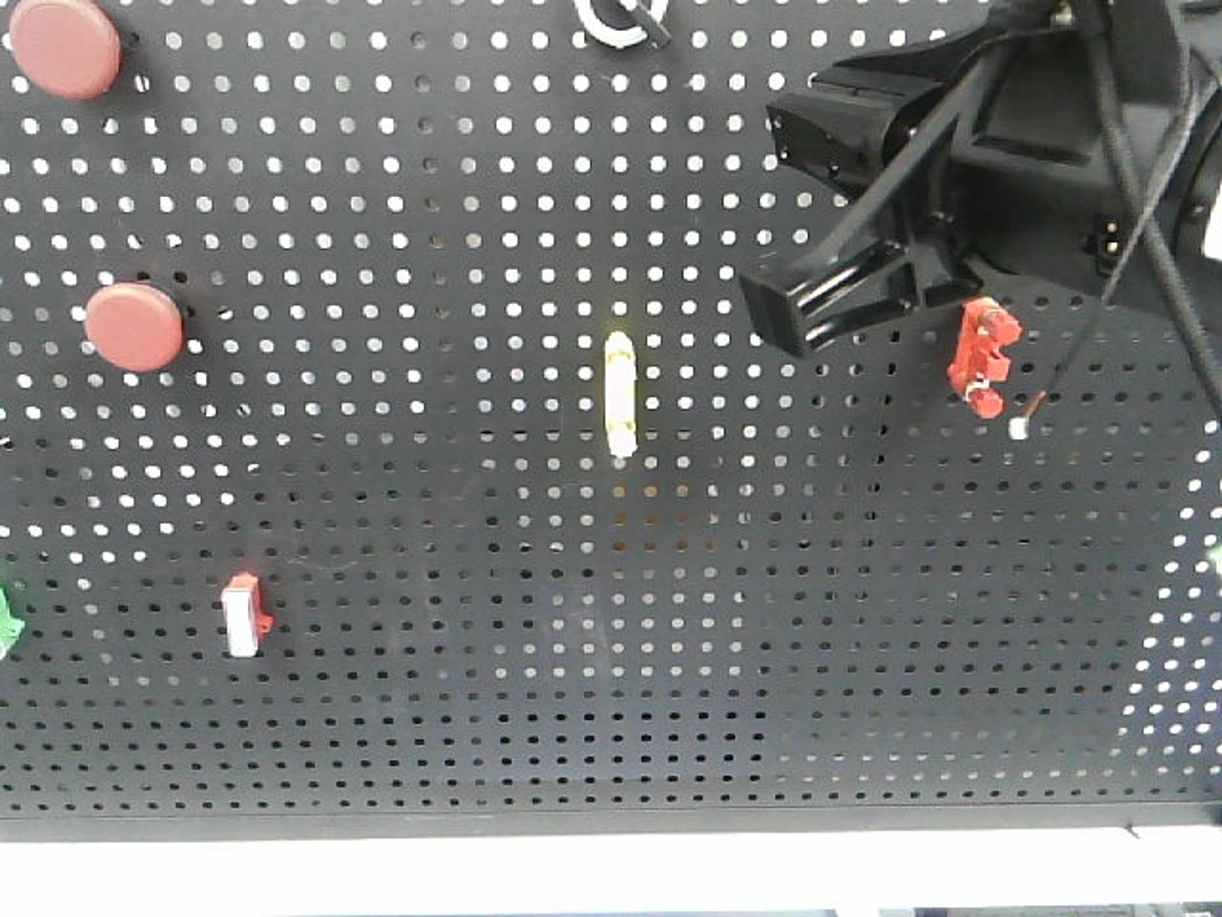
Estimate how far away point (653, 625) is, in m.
0.497
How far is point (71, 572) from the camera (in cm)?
47.2
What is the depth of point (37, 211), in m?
0.392
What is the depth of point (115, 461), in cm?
45.0
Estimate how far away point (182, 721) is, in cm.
52.0
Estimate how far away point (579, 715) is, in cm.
52.2
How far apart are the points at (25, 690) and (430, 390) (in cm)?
28.9
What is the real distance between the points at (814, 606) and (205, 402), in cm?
31.8
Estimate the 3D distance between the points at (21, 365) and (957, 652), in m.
0.485
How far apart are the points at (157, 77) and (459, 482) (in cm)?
21.2
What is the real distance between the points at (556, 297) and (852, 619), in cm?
23.3
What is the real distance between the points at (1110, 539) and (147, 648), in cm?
50.4
